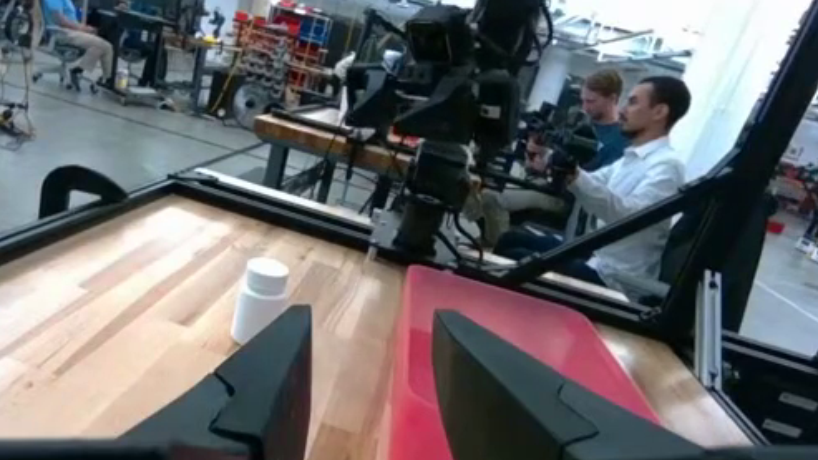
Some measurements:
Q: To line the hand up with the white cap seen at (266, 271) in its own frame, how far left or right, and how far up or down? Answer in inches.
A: It's 2.6 inches left and 4.8 inches down.
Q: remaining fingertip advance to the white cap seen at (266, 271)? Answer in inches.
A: I'd say 12.7 inches.
